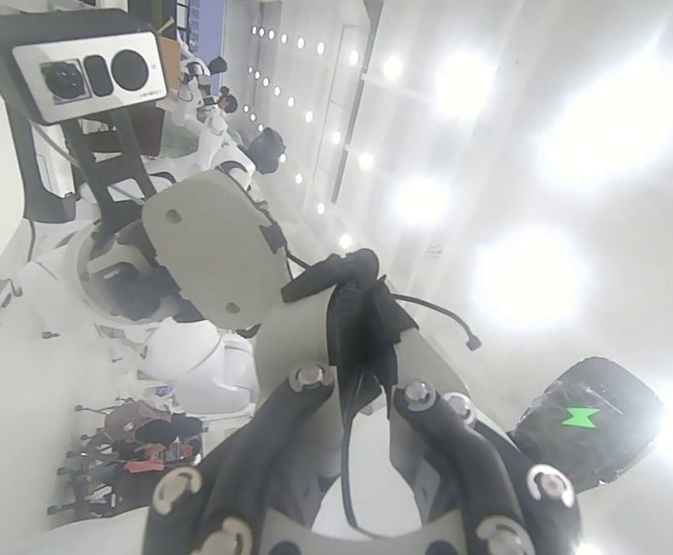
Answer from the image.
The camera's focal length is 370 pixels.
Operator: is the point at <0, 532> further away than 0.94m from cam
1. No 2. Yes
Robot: 2
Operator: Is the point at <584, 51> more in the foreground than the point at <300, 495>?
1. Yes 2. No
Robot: 2
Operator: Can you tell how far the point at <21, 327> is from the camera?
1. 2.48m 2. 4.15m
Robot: 1
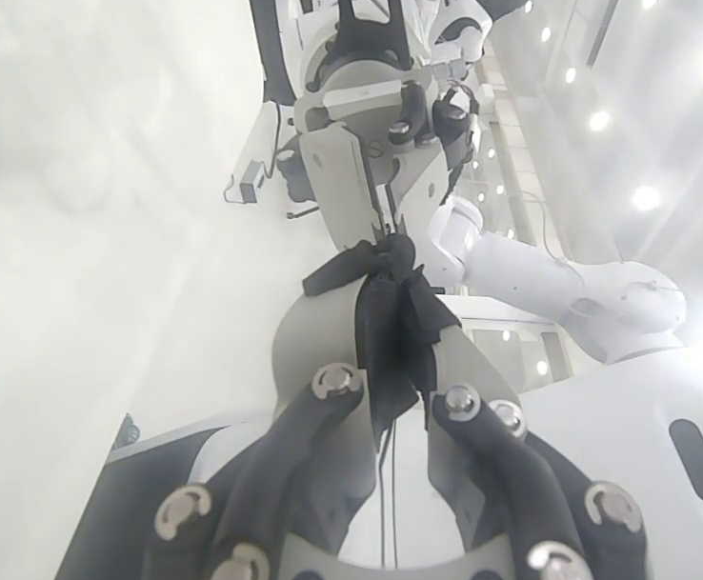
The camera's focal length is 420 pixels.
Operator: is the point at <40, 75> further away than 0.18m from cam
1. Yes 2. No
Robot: 1
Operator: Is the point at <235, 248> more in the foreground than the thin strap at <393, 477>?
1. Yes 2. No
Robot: 2
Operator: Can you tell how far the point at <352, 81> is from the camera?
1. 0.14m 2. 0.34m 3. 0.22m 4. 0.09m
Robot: 3
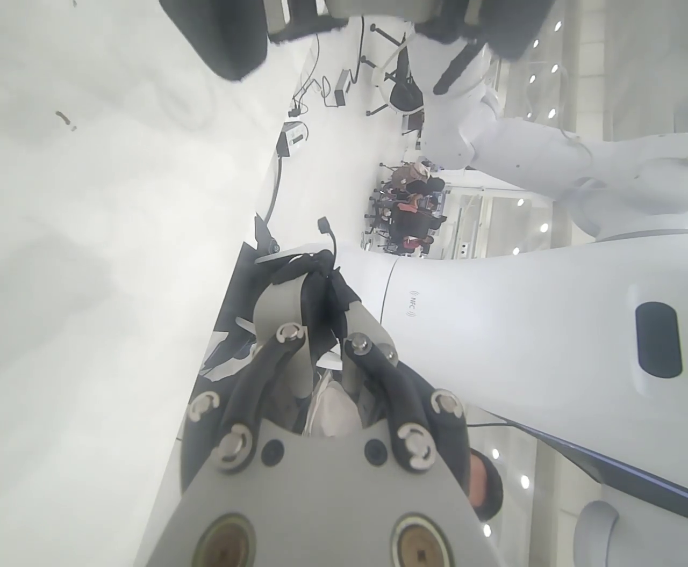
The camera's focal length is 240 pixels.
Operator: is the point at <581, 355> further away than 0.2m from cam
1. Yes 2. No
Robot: 1
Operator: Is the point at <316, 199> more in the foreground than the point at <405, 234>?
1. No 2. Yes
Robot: 2
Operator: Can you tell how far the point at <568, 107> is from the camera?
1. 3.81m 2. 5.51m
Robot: 1
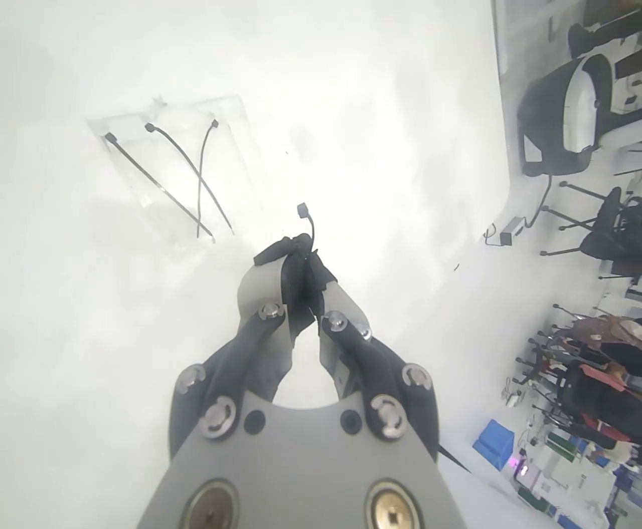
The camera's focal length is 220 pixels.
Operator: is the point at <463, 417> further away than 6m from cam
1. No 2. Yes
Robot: 1
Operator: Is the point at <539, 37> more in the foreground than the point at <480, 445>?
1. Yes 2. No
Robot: 1
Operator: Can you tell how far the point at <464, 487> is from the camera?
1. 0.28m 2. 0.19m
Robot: 1
